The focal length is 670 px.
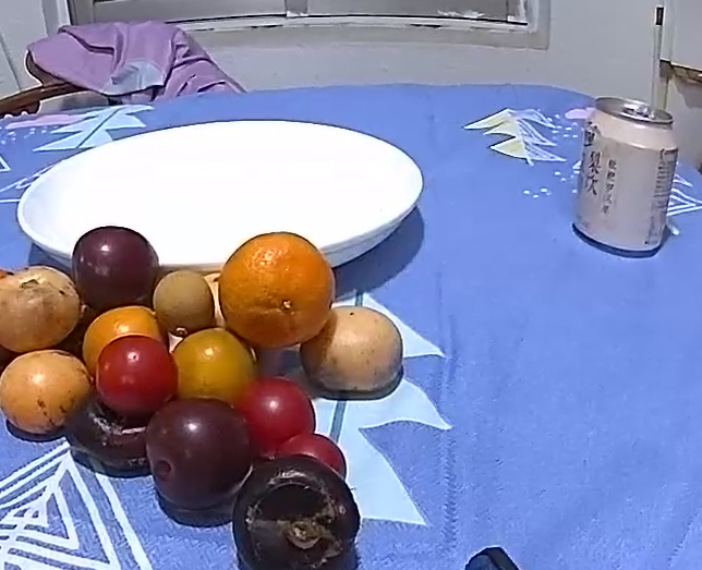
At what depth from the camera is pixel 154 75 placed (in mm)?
1189

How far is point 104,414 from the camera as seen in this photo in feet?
0.79

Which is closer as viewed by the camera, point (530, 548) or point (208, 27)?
point (530, 548)

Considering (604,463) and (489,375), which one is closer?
(604,463)

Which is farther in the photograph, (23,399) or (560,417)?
(560,417)

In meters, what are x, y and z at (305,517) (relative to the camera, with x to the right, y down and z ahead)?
(-0.012, 0.070, 0.196)

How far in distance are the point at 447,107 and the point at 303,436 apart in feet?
1.75

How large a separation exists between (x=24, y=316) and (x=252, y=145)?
29.5cm

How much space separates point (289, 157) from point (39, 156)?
0.26 m

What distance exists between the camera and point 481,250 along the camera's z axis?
41.7 cm

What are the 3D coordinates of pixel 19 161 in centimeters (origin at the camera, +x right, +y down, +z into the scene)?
(-31.0, -12.6, 58.1)

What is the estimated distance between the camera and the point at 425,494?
0.780ft

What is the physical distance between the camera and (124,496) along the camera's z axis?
23.0 centimetres

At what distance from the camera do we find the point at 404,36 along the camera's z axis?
1.48 m

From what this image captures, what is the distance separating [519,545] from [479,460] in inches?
1.73

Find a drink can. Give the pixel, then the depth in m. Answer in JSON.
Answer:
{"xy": [627, 177], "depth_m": 0.398}

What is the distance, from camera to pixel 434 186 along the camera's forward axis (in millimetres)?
506

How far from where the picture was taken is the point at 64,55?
47.55 inches
